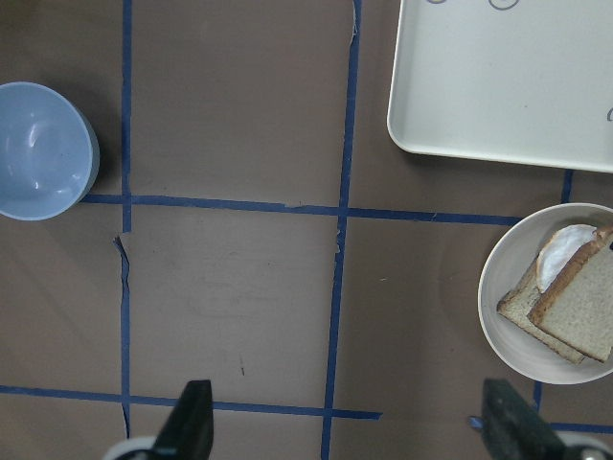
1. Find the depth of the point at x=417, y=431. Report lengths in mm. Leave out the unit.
521
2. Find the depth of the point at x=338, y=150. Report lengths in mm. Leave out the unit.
481
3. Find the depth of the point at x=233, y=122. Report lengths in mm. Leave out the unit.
480
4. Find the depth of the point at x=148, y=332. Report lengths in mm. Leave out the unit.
514
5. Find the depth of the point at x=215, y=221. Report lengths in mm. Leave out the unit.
495
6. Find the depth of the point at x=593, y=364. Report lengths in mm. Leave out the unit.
492
